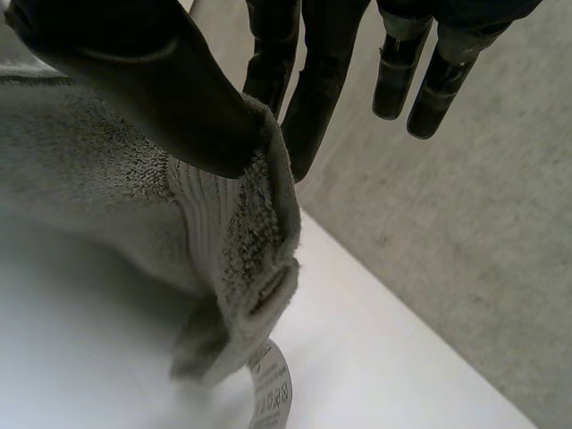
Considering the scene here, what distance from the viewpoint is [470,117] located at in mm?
625

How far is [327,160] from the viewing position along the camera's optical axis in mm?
785

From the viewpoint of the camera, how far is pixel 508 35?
584mm

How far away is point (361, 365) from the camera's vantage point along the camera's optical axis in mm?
552

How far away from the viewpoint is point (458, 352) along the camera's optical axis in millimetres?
671

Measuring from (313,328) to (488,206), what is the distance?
377mm

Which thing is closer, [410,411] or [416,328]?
[410,411]

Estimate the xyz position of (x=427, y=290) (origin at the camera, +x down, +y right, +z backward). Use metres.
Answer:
(0.157, 0.286, -0.693)

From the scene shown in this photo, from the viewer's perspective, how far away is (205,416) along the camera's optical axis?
0.41 meters

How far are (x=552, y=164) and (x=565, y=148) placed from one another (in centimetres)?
2.9

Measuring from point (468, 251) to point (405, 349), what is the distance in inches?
8.45

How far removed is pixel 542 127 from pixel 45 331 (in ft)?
2.50

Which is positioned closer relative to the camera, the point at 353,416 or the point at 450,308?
the point at 353,416

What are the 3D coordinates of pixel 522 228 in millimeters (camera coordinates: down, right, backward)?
(29, 410, -597)

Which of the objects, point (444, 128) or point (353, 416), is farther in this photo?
point (444, 128)

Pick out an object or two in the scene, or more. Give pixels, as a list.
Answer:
- white label [273,394]

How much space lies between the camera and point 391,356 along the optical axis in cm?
59.0

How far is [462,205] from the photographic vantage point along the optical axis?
64.5cm
